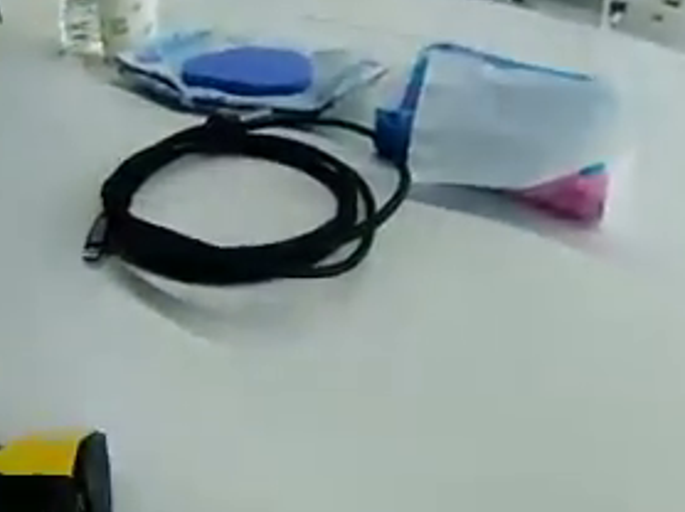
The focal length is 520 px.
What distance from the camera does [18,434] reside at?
13.1 centimetres

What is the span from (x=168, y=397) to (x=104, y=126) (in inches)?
9.39

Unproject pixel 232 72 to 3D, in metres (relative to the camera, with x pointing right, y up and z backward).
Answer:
(-0.085, 0.136, -0.372)

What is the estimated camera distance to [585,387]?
0.161m

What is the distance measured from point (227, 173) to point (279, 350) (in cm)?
13.2

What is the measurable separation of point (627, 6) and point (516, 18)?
2.269 m

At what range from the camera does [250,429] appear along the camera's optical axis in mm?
146

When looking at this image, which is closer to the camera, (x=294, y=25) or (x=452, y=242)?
(x=452, y=242)

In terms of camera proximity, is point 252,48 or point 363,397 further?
point 252,48

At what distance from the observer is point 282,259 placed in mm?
204

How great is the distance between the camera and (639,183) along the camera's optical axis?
29.8cm

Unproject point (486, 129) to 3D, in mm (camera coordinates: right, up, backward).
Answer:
(73, 65, -255)

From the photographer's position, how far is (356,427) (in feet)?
0.489

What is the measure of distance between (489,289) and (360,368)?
2.69 inches

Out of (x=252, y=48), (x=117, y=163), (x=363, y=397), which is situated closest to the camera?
(x=363, y=397)

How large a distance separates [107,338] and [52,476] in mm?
91

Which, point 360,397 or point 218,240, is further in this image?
point 218,240

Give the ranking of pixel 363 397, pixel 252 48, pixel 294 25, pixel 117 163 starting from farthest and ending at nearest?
pixel 294 25
pixel 252 48
pixel 117 163
pixel 363 397

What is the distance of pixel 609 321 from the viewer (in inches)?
7.47

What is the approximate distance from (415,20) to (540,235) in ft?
1.899

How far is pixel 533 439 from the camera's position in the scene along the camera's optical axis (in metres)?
0.145

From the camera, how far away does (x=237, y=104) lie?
33.5 centimetres

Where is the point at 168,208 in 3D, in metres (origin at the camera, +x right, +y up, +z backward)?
(-0.084, 0.022, -0.242)
